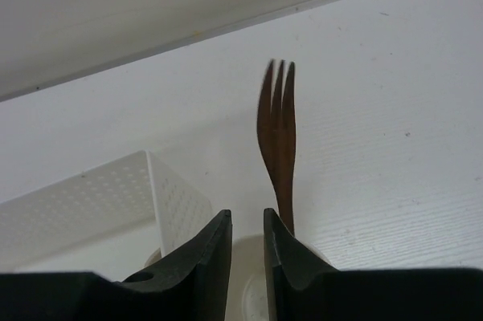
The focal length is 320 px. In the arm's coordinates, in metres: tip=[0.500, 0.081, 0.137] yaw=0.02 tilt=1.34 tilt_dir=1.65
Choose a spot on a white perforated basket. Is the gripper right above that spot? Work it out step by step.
White perforated basket: at (134, 188)
Going straight down, the gripper lands at: (285, 259)
Gap right in the picture: about -0.096 m
Gap up in the picture: about 0.043 m
Picture right, in the arm's axes = (cos(yaw), sin(yaw)) = (cos(0.02), sin(0.02)) = (1.000, 0.020)
Picture up, in the arm's axes = (-sin(yaw), cos(yaw)) = (-0.020, 1.000)
Move = gap right * picture right + gap up * picture up = -0.096 * (1.000, 0.020) + 0.043 * (-0.020, 1.000) = (-0.097, 0.041) m
Target = tip + move = (0.500, 0.081) + (-0.097, 0.041) = (0.403, 0.122) m
Length of the move = sqrt((-0.097)^2 + 0.041^2) = 0.105 m
Lined up (within 0.02 m)? 0.105 >= 0.02, so no
